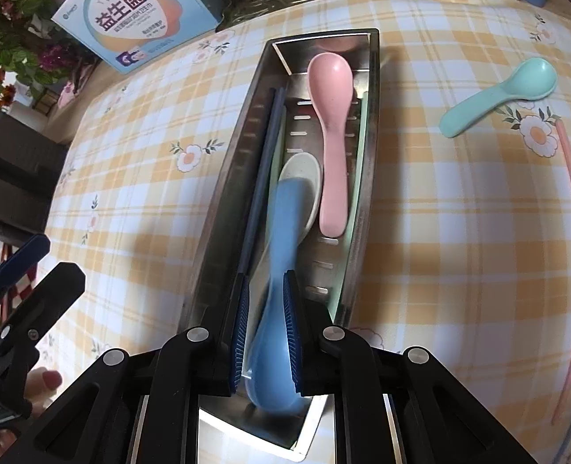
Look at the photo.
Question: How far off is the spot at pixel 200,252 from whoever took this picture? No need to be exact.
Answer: 16 cm, roughly.

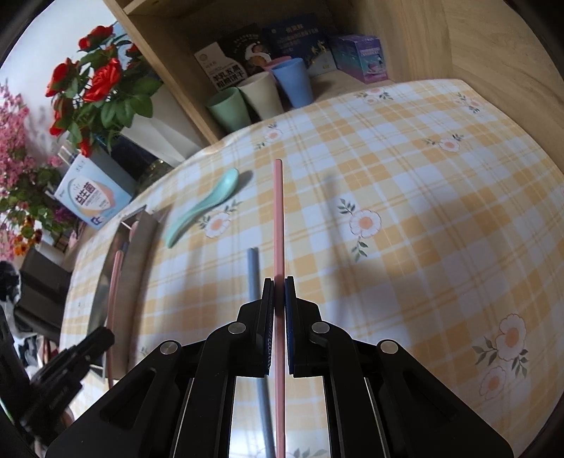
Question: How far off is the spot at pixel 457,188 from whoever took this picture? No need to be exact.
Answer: 16 cm, roughly.

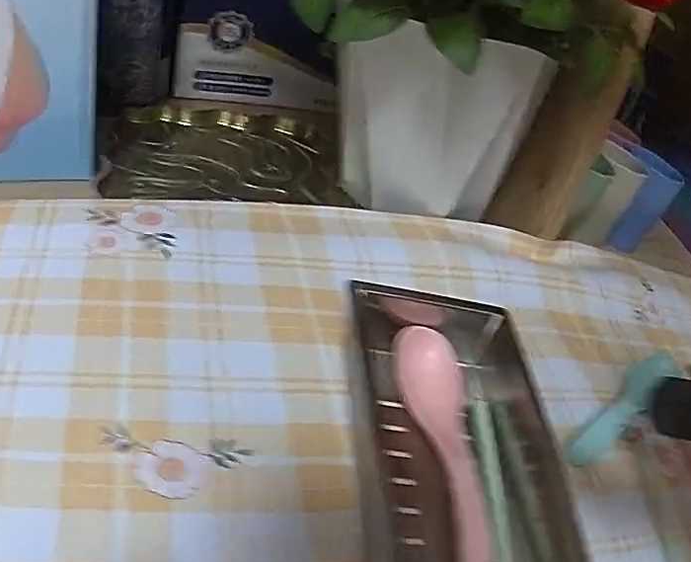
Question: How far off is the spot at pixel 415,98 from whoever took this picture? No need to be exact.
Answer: 40 cm, roughly.

